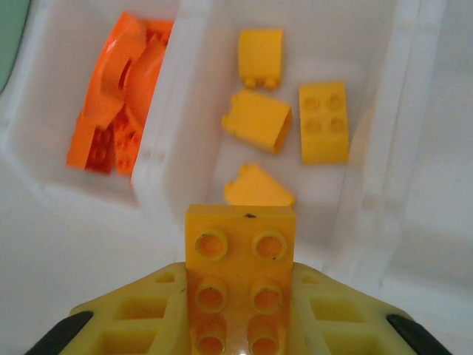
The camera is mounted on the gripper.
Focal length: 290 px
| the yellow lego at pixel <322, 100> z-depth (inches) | 8 |
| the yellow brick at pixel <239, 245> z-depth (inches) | 3 |
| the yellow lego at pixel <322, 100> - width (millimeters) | 32 |
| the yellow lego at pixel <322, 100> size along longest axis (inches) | 2 |
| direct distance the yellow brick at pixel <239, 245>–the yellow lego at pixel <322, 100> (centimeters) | 15 |
